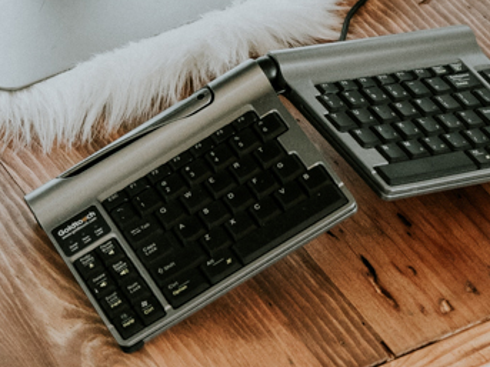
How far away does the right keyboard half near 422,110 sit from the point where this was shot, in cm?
162.6 centimetres

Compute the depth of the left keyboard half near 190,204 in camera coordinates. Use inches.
62.1 inches

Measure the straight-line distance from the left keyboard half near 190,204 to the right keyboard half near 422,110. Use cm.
14.6 centimetres

